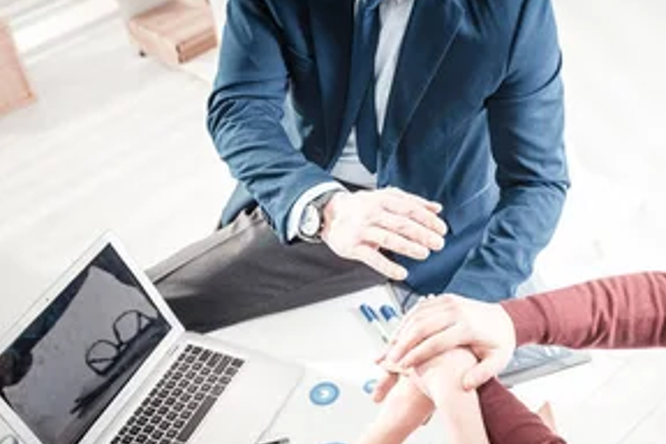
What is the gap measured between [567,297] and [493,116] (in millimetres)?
475

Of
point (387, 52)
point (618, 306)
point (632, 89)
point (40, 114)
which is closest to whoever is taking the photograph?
point (618, 306)

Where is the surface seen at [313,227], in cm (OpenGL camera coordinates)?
(-3, -1, -170)

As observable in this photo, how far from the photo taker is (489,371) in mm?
1316

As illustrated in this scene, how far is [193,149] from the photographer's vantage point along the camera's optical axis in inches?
141

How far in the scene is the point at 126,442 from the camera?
4.81ft

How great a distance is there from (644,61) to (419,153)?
30.5 inches

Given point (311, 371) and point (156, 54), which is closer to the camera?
point (311, 371)

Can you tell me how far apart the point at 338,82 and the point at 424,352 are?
2.03ft

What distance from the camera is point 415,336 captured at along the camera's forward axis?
1.36 m

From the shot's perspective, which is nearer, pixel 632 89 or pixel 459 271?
pixel 459 271

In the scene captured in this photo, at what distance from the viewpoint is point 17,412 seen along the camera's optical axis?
1.37m

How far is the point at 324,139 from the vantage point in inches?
72.8

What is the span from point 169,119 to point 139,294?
2.26 m

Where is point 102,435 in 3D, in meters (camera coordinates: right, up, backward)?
(-0.36, -0.34, -1.47)

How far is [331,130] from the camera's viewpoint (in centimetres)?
182

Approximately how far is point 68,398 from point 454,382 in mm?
599

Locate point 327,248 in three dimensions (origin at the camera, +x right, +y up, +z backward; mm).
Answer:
(-9, -57, -1928)

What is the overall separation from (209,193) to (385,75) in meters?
1.72

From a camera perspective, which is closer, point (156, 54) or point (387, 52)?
point (387, 52)

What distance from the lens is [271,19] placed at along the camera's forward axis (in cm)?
176

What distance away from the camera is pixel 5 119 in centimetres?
392

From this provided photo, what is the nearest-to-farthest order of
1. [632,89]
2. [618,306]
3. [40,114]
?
[618,306] < [632,89] < [40,114]
